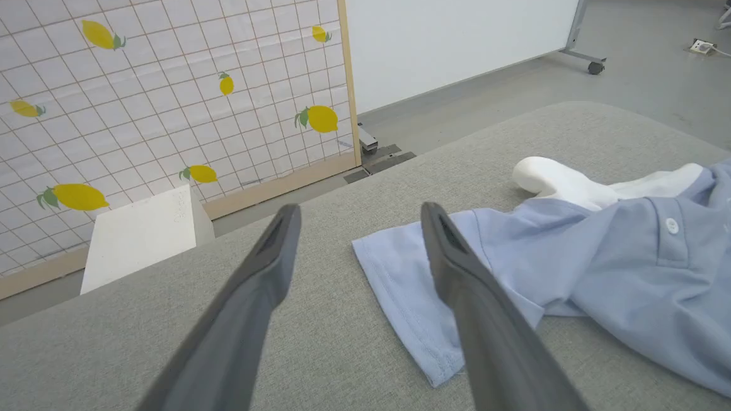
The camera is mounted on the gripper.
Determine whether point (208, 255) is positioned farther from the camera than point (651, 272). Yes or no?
yes
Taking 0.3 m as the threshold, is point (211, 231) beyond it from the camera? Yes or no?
yes
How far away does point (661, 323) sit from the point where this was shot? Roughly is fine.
0.21 m
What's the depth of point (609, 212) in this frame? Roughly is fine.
0.25 m
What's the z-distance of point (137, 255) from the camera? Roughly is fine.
0.58 m
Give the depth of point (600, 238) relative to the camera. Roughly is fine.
0.24 m
